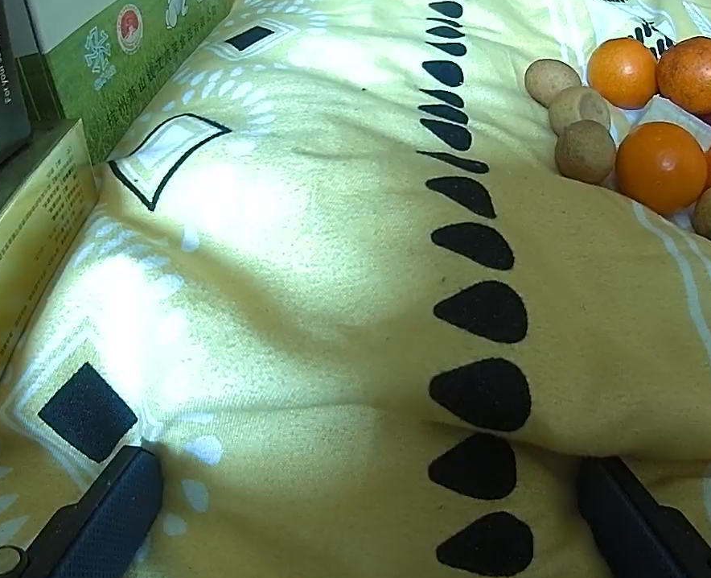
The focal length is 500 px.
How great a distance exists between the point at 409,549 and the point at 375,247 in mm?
64

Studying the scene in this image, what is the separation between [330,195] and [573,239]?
63 mm

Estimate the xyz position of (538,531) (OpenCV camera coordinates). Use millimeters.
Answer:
(32, 43, 76)

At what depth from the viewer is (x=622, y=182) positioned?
145mm

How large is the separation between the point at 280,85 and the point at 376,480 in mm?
140

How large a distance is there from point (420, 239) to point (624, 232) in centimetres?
6.1

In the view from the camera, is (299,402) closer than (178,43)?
Yes

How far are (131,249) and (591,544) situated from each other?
0.393 ft

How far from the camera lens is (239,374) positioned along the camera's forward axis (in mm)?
92

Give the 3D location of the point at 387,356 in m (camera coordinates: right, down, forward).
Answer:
(0.006, 0.013, 0.093)

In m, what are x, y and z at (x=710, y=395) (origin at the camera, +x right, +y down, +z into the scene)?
(0.077, 0.022, 0.085)

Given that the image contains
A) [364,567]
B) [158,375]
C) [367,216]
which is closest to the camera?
[364,567]

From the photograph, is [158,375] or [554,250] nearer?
[158,375]

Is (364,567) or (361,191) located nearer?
(364,567)

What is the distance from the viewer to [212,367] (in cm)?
9.3

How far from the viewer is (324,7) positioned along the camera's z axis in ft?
0.749

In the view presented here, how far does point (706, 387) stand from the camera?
0.087m

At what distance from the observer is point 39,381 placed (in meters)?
0.095

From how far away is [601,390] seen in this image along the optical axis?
8.5 centimetres

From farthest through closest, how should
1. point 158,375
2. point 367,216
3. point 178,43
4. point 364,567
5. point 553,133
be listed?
1. point 178,43
2. point 553,133
3. point 367,216
4. point 158,375
5. point 364,567

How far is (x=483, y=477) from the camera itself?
0.082m

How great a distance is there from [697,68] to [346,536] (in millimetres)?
221

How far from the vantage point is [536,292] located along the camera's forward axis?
102mm
